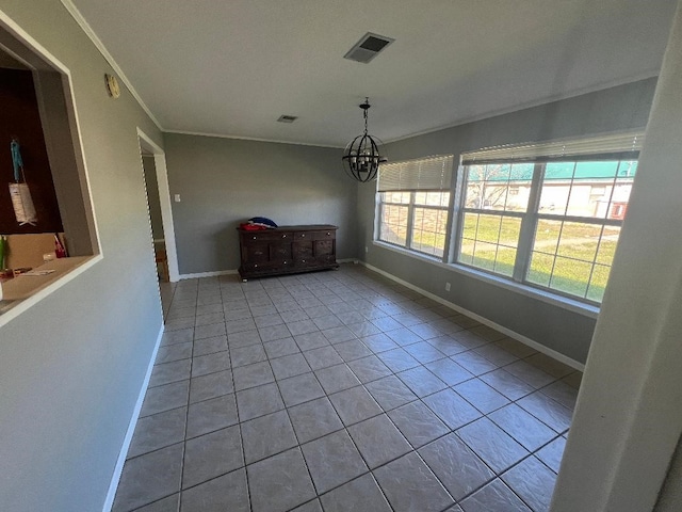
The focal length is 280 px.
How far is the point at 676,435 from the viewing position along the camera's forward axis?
38cm

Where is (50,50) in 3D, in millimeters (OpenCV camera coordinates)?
(-1202, -849, 1147)

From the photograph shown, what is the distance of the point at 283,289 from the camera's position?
166 inches

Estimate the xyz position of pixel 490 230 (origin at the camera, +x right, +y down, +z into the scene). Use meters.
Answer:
(1.73, -0.29, 3.21)

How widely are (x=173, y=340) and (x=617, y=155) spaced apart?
4.18 m

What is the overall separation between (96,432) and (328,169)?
478 cm

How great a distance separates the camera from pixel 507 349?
107 inches

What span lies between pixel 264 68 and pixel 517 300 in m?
3.14

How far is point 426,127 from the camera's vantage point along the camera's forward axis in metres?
3.69

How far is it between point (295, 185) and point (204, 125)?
1718mm

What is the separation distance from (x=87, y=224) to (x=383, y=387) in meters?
2.13

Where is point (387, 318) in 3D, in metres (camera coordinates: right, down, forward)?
(0.56, 0.75, 3.34)

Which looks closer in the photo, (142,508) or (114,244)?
(142,508)

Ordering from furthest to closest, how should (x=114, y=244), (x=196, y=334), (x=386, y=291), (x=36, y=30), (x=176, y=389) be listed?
(x=386, y=291)
(x=196, y=334)
(x=176, y=389)
(x=114, y=244)
(x=36, y=30)

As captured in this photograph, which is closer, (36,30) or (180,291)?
(36,30)

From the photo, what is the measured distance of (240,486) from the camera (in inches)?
56.2

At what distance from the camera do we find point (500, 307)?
306 centimetres

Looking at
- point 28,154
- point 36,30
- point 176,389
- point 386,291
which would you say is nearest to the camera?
point 36,30

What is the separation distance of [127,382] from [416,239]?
12.6 ft

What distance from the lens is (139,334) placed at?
2074mm

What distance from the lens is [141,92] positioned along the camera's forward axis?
100 inches

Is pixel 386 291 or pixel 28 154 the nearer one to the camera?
pixel 28 154

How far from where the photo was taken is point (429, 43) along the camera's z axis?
65.4 inches
